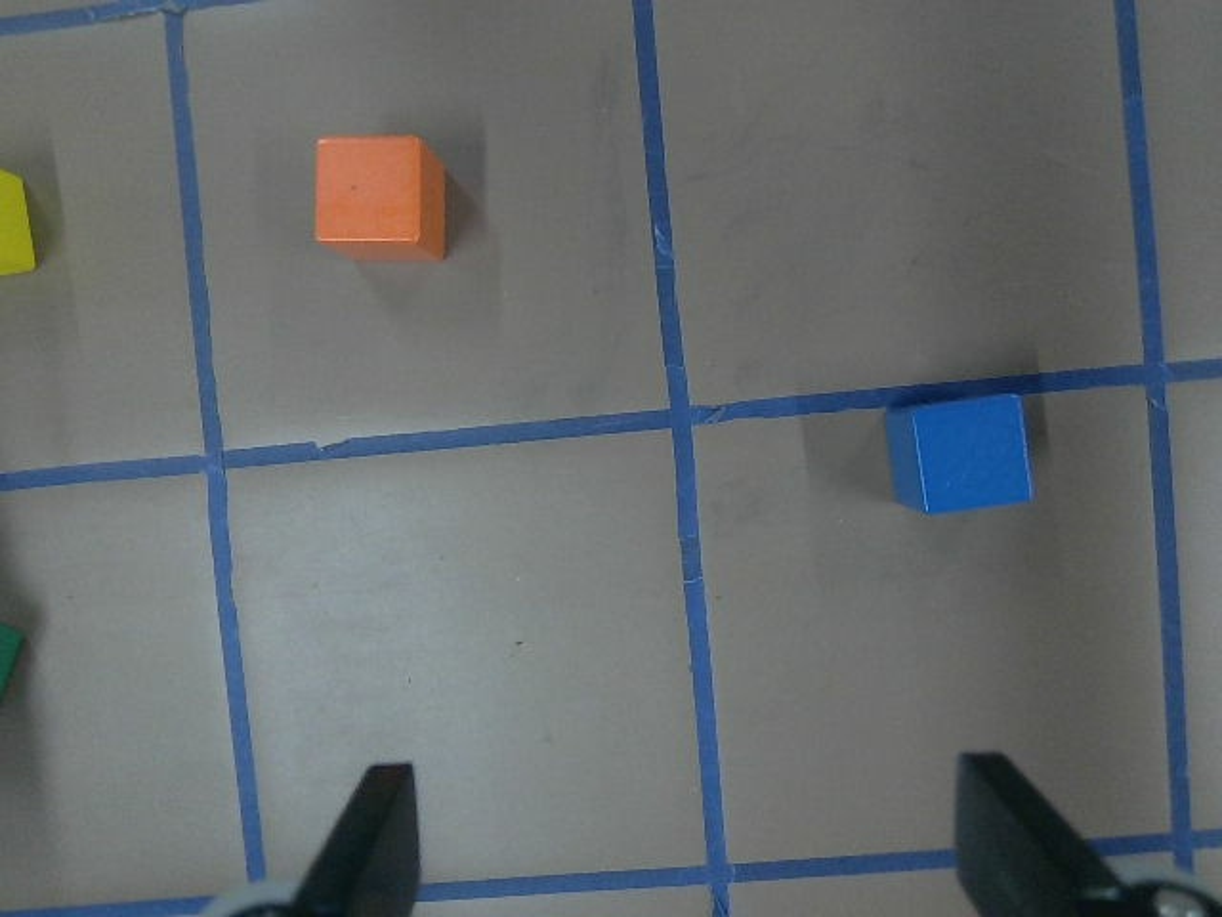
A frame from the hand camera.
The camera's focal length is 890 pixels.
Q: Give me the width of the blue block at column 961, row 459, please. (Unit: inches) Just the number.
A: 2.3
